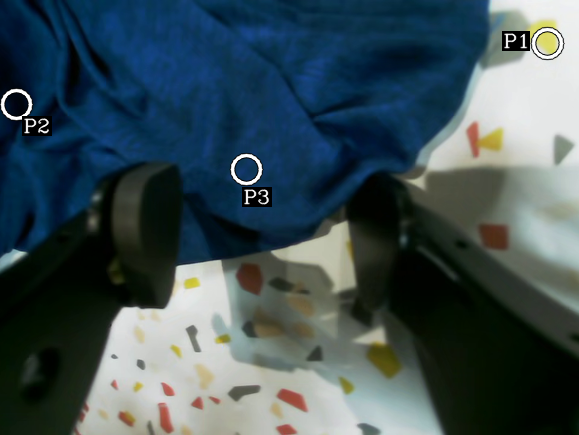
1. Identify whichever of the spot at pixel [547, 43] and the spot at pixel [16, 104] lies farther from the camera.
the spot at pixel [16, 104]
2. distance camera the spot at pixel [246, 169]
10.0 cm
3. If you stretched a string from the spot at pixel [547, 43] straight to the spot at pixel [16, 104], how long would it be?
18.7 cm
